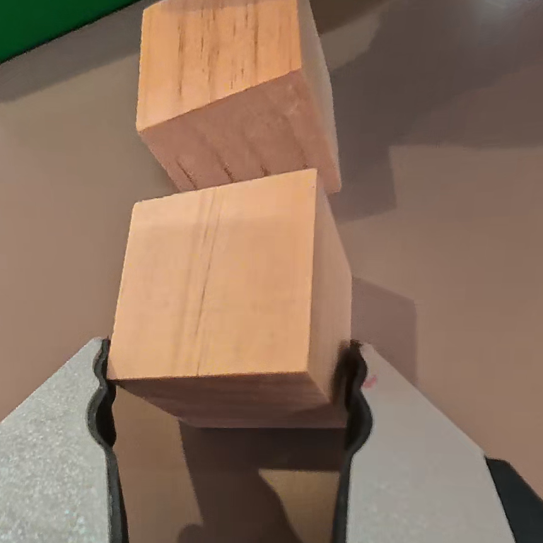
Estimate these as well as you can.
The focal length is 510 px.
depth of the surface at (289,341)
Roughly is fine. Roughly 11 cm
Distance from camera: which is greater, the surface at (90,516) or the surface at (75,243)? The surface at (75,243)
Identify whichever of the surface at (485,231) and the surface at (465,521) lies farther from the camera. The surface at (485,231)
